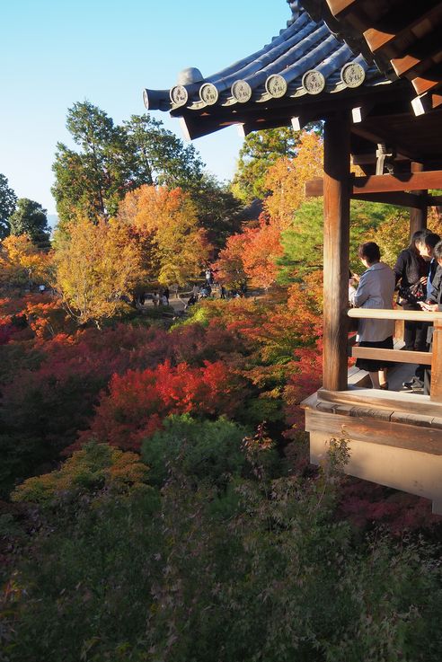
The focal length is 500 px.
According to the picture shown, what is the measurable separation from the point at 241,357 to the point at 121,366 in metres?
3.72

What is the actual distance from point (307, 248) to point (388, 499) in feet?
24.4

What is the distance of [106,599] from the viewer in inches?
134

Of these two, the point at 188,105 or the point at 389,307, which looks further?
the point at 389,307

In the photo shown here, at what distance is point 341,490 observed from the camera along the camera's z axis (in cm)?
662

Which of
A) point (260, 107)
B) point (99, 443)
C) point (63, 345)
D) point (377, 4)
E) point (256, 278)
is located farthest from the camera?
point (256, 278)

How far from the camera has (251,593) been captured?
3467 millimetres

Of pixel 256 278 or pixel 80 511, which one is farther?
pixel 256 278

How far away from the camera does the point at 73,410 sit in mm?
11367

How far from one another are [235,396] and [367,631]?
25.9ft

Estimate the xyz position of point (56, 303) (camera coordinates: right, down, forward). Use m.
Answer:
(-6.84, -1.16, 20.78)

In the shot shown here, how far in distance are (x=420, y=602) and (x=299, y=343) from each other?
7.74m

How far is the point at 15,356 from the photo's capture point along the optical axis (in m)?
15.1

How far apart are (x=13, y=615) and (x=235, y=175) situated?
41385 mm

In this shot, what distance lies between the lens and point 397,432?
338cm

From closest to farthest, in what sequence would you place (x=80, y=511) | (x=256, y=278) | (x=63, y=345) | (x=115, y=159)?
(x=80, y=511)
(x=63, y=345)
(x=256, y=278)
(x=115, y=159)

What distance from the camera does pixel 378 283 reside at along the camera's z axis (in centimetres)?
400

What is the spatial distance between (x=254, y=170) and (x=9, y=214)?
2539 cm

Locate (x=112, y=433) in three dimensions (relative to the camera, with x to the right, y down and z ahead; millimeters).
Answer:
(-2147, 2031, 9930)

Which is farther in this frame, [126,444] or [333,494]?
[126,444]

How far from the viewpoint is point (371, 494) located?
23.2ft

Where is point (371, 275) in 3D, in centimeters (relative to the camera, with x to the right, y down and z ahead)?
(120, -44, 399)

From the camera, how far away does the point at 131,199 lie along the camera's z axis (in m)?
32.4
